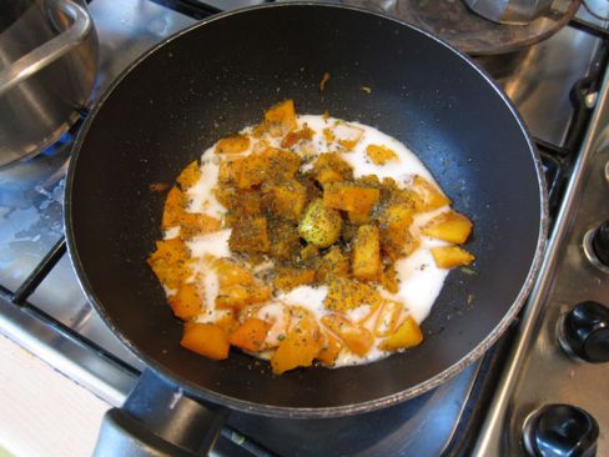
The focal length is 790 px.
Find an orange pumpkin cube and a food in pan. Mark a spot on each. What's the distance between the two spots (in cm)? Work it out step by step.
Orange pumpkin cube: at (350, 197), depth: about 45.9 cm
Food in pan: at (306, 242), depth: about 46.4 cm
Offset across the image: about 3.7 cm
Depth offset = 46.4 - 45.9 = 0.5 cm
Total distance = sqrt(offset across the image^2 + depth offset^2) = sqrt(3.7^2 + 0.5^2) = 3.7 cm
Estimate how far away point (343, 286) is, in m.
0.445
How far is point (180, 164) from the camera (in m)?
0.496
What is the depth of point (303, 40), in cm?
49.5
